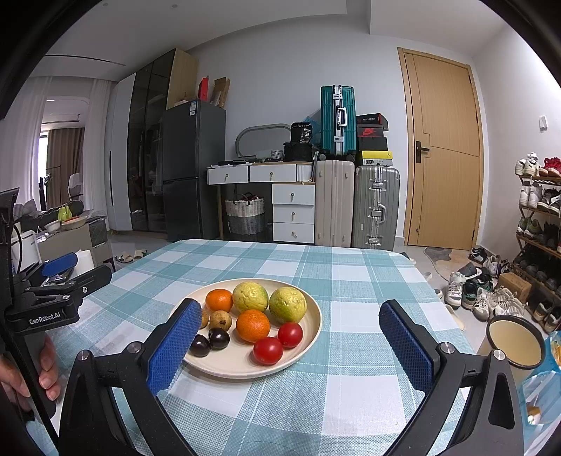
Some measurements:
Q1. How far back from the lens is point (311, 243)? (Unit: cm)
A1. 180.3 cm

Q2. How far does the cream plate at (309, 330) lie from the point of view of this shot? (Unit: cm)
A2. 25.4 cm

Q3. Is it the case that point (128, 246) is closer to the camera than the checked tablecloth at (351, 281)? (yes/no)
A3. No

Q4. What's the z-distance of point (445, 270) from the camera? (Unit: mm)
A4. 1433 mm

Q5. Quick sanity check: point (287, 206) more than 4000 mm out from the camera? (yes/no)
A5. No

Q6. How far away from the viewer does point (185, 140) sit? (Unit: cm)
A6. 175.8 cm

